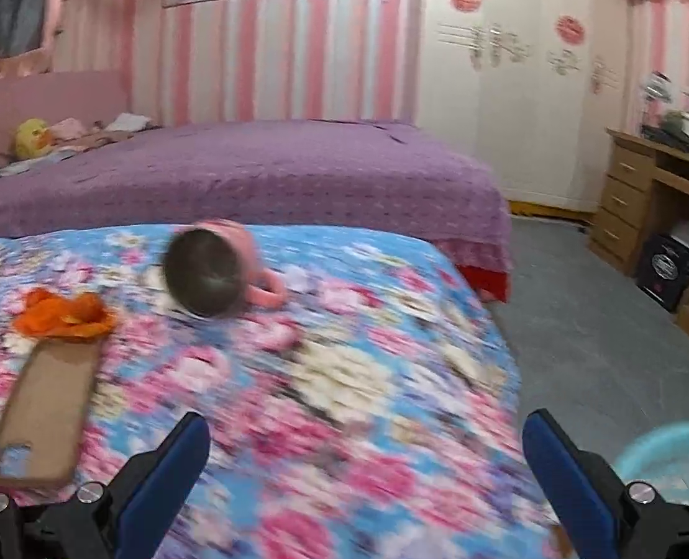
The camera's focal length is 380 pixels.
1. From where this photo was taken, how far away is point (x=443, y=73) in cm?
I'd say 201.8 cm.
2. I'd like the distance from the camera to point (x=499, y=277). I need it in cm.
Estimated at 103.2 cm.
3. Please determine whether point (x=338, y=546) is closer to the camera than point (x=565, y=488).
No.
4. Depth reading at point (x=95, y=124) in cm?
That's 211.3 cm.
5. Work out how far point (x=424, y=426) is from the camera's viewpoint. I need it in cm.
Point (x=424, y=426) sits about 20.1 cm away.
6. Calculate the distance from point (x=443, y=73) to point (x=95, y=124). I need it in cm.
Just about 233.1 cm.
7. What's the depth of point (x=588, y=195) in this frame in cm?
232.6 cm.
